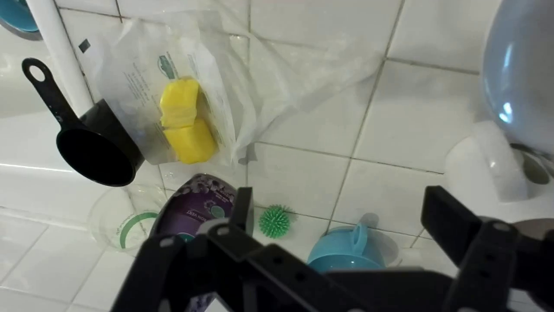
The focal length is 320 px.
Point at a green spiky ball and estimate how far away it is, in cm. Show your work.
Position in the image: (274, 221)
Opposite edges: (260, 216), (290, 226)
Span in pixels = sqrt((290 - 260)^2 + (226 - 216)^2) = 32 px
Physical span: about 3.9 cm
Depth = focal length * physical span / span in pixels = 320 * 3.9 / 32 = 39.0 cm
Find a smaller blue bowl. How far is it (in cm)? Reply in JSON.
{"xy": [346, 249], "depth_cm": 36.8}
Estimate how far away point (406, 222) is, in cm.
38.3
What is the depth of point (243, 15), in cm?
25.0
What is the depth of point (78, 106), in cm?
34.2
